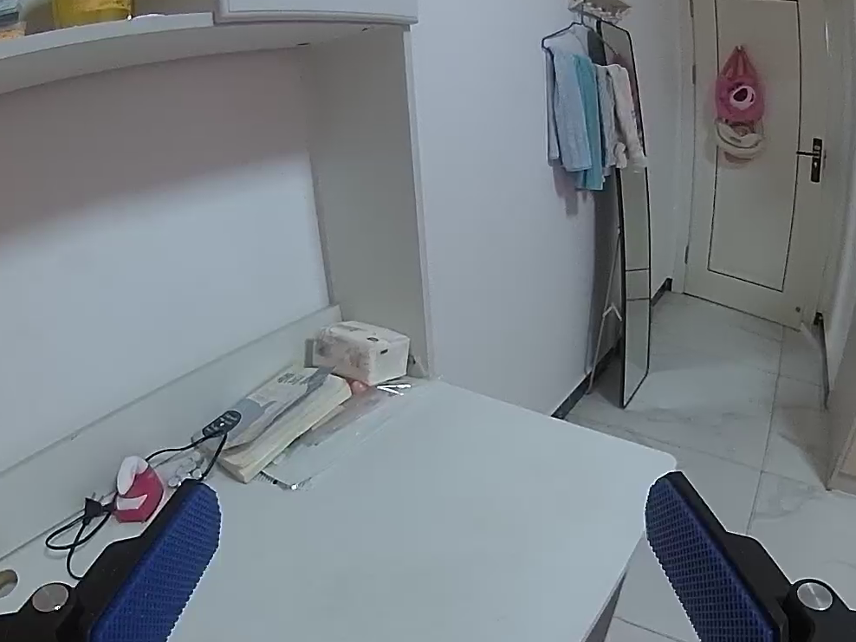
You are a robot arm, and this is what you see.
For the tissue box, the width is 8.7 cm.
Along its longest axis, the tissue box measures 15.8 cm.
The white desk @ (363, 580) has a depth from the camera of 49.6 cm.
